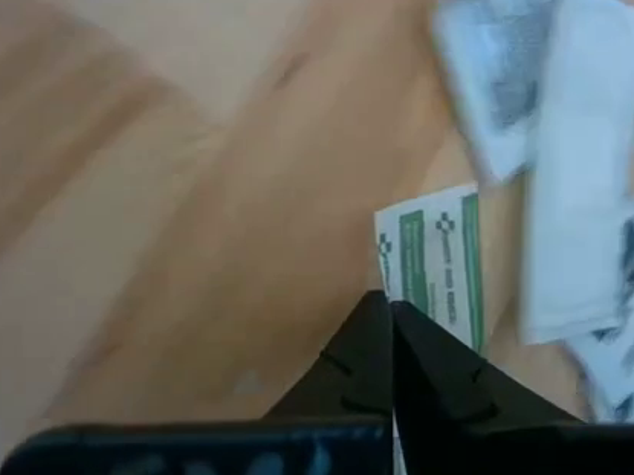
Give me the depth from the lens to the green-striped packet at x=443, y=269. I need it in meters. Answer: 0.116
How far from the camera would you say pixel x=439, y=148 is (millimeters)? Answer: 109
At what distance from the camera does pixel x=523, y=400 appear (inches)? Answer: 2.5
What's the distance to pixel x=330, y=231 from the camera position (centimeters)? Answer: 10.1
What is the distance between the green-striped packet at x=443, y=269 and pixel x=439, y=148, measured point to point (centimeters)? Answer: 2.8
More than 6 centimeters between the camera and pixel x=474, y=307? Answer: Yes
